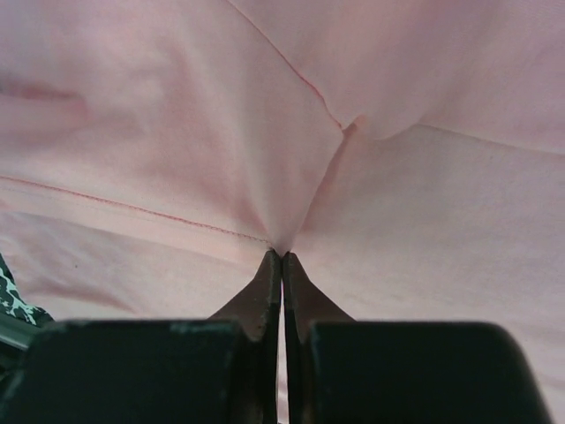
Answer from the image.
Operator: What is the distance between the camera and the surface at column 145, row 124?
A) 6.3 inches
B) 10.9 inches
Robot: A)
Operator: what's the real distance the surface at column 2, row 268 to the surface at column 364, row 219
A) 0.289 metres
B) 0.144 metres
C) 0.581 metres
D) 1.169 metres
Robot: A)
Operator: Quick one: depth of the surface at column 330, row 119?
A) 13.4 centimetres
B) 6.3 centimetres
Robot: A)
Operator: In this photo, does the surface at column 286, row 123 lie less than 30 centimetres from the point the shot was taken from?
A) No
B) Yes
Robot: B)
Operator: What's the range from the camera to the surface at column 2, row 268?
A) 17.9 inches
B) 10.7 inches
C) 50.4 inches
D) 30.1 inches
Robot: B)
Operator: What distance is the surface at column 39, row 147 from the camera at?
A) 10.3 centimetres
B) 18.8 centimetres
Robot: B)
